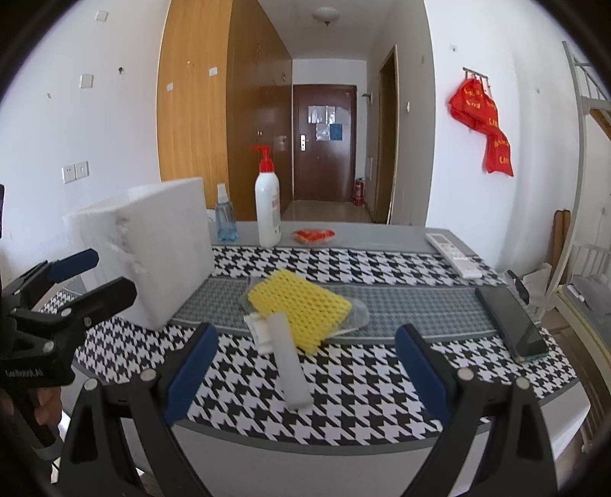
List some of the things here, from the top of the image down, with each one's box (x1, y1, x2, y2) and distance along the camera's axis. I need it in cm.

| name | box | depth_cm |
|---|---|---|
| white pump bottle | [253, 146, 281, 248] | 41.3 |
| white foam block | [64, 178, 214, 329] | 23.5 |
| red fire extinguisher | [353, 178, 365, 206] | 360.8 |
| red snack packet | [293, 228, 336, 245] | 47.0 |
| white remote control | [426, 233, 483, 279] | 34.6 |
| yellow sponge cloth | [248, 269, 351, 354] | 25.1 |
| white plastic stick | [267, 312, 313, 410] | 18.5 |

